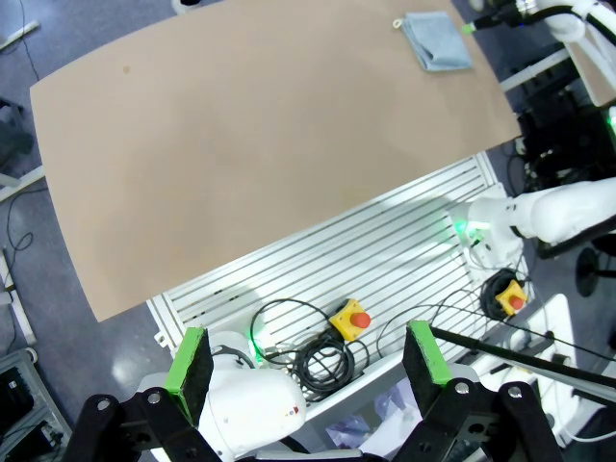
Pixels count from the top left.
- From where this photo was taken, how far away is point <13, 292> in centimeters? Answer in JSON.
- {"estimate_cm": 127.0}
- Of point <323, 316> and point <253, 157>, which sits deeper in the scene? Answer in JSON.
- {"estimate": "point <323, 316>"}
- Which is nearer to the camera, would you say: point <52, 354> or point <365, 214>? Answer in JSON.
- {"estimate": "point <365, 214>"}
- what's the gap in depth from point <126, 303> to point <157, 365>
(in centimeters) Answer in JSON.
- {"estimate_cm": 81.8}
